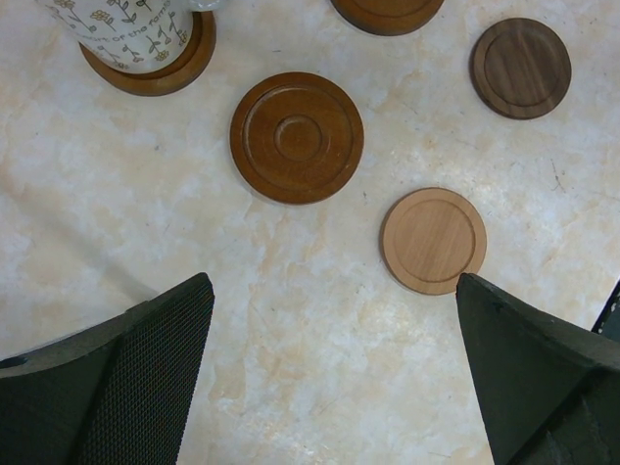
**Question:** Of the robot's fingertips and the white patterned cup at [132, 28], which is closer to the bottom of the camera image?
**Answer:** The robot's fingertips are nearer the bottom of the camera image than the white patterned cup at [132, 28].

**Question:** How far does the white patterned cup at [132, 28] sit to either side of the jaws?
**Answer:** 0.13 m left or so.

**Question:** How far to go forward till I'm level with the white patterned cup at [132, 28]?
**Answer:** It's 0.20 m.

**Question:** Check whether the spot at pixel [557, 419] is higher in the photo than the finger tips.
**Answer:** No.

